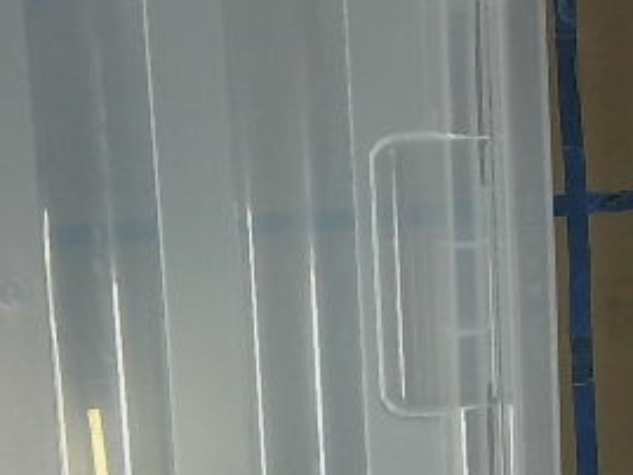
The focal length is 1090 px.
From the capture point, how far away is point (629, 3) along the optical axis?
0.489m

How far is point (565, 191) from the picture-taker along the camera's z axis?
1.634 feet

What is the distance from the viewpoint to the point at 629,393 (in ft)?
1.639

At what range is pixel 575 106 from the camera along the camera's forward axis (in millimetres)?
495
